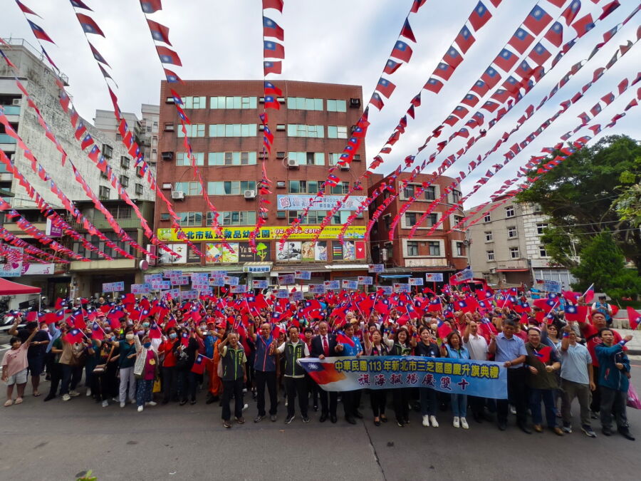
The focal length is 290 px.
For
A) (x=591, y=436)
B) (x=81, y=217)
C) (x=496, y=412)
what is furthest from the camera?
(x=81, y=217)

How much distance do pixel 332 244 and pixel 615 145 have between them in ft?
70.5

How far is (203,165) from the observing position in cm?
2812

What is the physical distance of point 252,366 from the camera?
7.25 m

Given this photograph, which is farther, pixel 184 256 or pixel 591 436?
pixel 184 256

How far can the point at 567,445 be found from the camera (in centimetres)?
452

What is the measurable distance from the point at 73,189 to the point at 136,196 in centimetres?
836

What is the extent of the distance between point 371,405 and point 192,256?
955 inches

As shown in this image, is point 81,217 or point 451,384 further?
point 81,217

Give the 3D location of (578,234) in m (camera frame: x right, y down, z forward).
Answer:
(19.43, -0.48, 22.19)

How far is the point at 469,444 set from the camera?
15.2 feet

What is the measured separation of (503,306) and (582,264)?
1353cm

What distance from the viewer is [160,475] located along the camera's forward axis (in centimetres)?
402

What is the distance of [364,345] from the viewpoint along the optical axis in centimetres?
602

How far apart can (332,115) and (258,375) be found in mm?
28887

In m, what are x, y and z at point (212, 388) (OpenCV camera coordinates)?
(-2.45, 3.34, 6.69)

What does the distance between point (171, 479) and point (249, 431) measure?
147 centimetres

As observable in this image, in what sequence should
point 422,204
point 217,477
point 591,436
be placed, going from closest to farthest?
point 217,477, point 591,436, point 422,204

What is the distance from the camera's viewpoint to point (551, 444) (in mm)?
4566

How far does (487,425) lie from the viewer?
523 cm

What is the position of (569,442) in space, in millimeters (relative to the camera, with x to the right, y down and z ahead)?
(3896, 3155, 4613)

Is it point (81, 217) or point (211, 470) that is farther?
point (81, 217)

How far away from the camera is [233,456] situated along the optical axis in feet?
14.5
